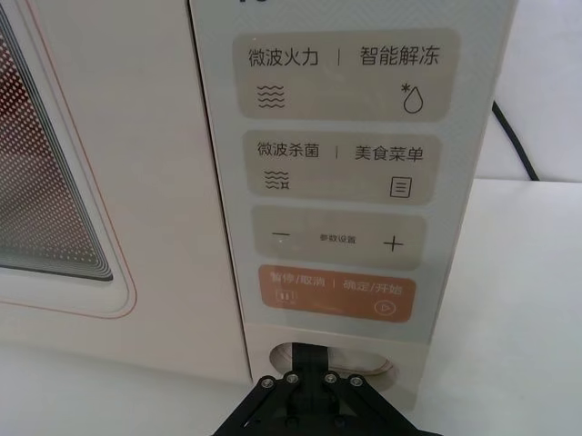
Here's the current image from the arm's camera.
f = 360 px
Q: distance between the orange key at pixel <331, 293> and the surface at <260, 86>?
roughly 8.0 centimetres

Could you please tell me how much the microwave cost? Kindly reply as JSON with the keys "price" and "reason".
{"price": null, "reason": "The price can't be told from the photo."}

How far is the orange key at pixel <331, 293> from me, looking through this camera?
That's 13.9 centimetres.

What's the distance to the point at pixel <374, 361> from the camera position?
The depth is 15.8 centimetres.

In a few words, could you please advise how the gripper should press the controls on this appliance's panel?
Gently, with one closed fingertip.

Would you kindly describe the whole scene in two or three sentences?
A pale microwave oven stands on a white surface, with part of its mesh door window visible on the left. Its control panel has beige touch areas with Chinese labels and an orange strip below them. A black gripper reaches in from the bottom edge, in front of a recessed oval opening, and a dark cable runs behind on the right.

